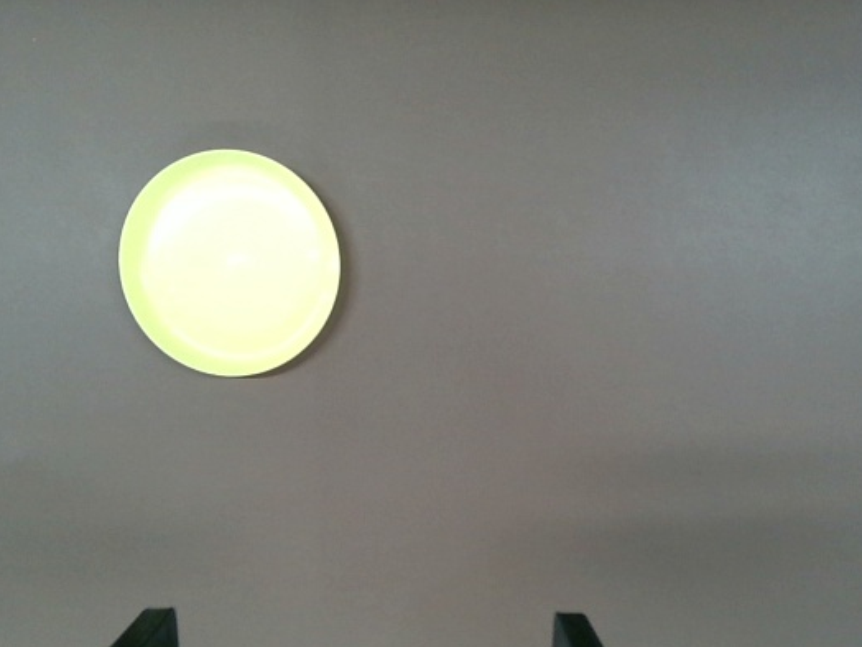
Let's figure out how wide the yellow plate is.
0.188 metres.
